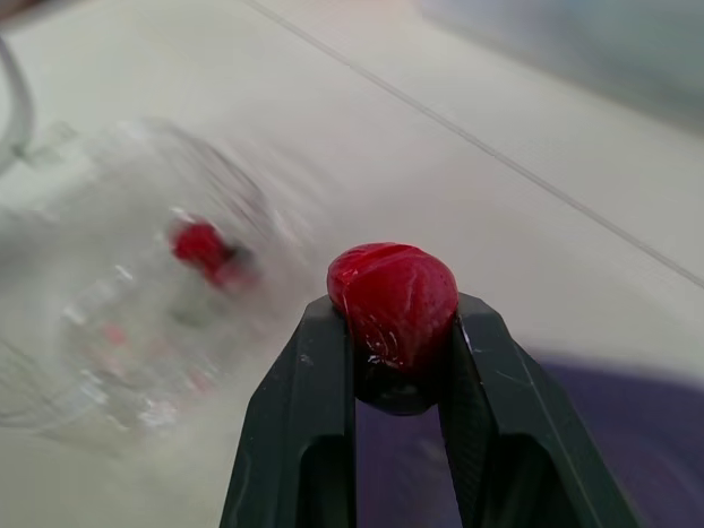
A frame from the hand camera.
Does the point at (332, 400) lie farther from the camera than the point at (198, 232)?

nope

Estimate how far from the lens the point at (315, 77) is. Use millimetres. Reply in plain English.

The z-distance from the camera to the point at (315, 77) is 406 mm.

Between the point at (254, 285) and the point at (266, 132), which is nearer the lens? Reply in plain English.

Looking at the point at (266, 132) and the point at (254, 285), what sits nearer the lens is the point at (254, 285).

does the camera sit more than 530 mm from the point at (550, 199)

nope

How far back from the lens is the point at (224, 276) (millimetres)? Reply in plain English.

The point at (224, 276) appears at a camera distance of 284 mm.

